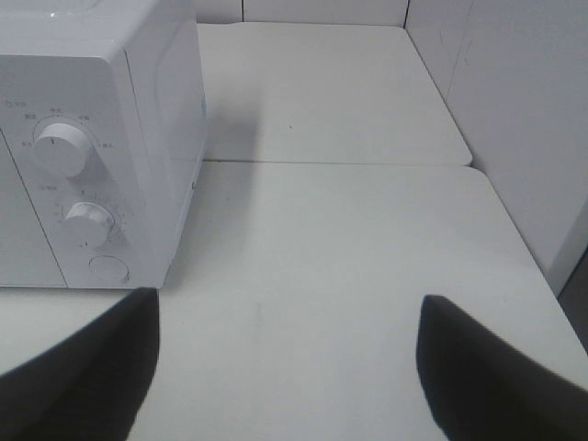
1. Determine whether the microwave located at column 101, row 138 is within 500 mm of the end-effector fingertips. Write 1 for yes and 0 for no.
1
